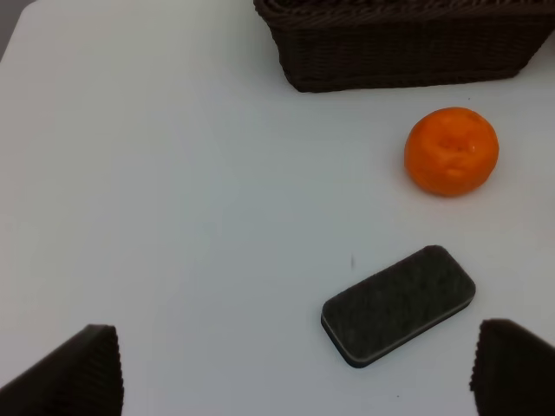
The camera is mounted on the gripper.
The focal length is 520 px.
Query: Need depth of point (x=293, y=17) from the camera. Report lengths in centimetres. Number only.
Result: 43.3
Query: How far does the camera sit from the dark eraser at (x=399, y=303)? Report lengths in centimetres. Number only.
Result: 37.9
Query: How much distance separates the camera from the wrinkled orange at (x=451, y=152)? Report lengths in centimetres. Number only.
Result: 42.0
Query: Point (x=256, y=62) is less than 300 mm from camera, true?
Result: No
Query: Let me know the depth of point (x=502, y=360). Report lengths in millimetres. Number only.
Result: 101
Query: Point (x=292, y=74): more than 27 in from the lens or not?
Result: No
